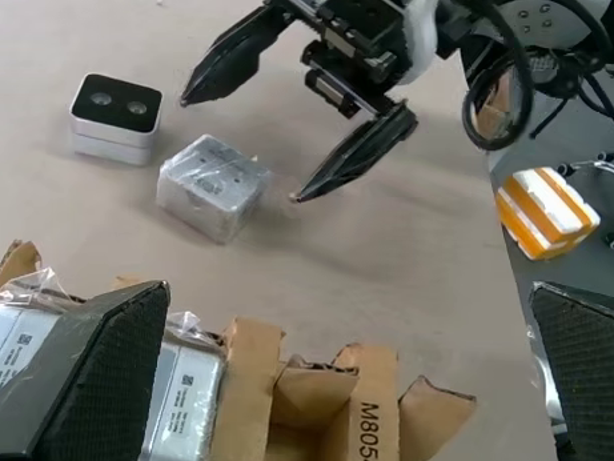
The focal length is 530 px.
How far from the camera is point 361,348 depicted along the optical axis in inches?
7.40

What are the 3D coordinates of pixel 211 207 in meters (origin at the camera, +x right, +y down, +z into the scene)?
(-0.045, -0.010, 0.246)

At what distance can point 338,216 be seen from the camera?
288mm

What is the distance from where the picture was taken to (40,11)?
32.2 cm

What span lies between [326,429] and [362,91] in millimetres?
172

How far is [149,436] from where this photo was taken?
13.4 centimetres

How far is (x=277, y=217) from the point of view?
0.273 metres

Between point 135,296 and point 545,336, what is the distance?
0.244 feet

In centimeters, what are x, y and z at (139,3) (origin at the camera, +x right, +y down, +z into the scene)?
(-11.4, -15.4, 36.4)

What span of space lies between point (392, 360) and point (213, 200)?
113mm

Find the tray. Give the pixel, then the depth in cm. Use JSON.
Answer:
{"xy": [314, 408], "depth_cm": 17.9}

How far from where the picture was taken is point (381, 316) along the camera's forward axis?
25.0 centimetres

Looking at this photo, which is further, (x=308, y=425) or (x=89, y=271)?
(x=89, y=271)

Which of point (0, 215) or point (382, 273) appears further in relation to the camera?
point (382, 273)

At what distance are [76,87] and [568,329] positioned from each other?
10.99 inches

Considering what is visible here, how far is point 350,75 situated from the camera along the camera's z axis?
0.910 ft

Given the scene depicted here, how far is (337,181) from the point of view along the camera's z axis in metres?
0.256

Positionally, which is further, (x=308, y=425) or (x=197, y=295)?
(x=197, y=295)
